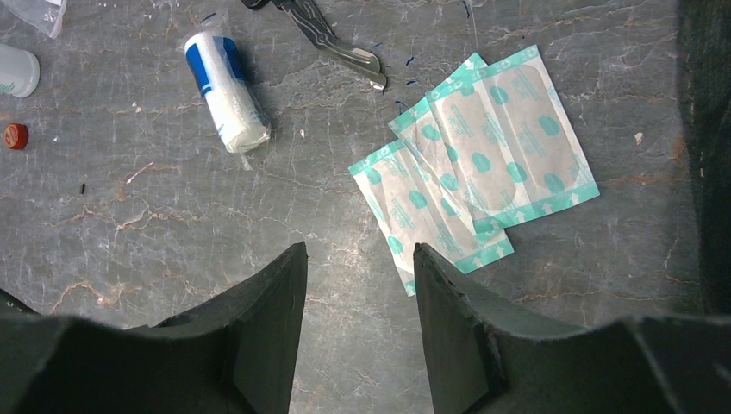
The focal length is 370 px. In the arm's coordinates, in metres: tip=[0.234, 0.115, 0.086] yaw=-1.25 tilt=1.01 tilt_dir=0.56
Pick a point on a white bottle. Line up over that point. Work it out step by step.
White bottle: at (19, 62)
Going straight down, the gripper lands at: (407, 245)
Offset right in the picture ≈ -0.365 m
Offset up in the picture ≈ 0.170 m
Picture right, in the arm's axes = (cos(yaw), sin(yaw)) = (cos(-1.25), sin(-1.25)) = (0.315, -0.949)
Picture up, in the arm's axes = (-sin(yaw), cos(yaw)) = (0.949, 0.315)
Move = offset right · picture right + offset up · picture up = -0.365 · (0.315, -0.949) + 0.170 · (0.949, 0.315) = (0.046, 0.400) m
New position = tip + move = (0.234, 0.115) + (0.046, 0.400) = (0.280, 0.515) m
Length of the move = √(0.046² + 0.400²) = 0.403 m
Lined up before moving (within 0.02 m)? 0.403 ≥ 0.02, so no
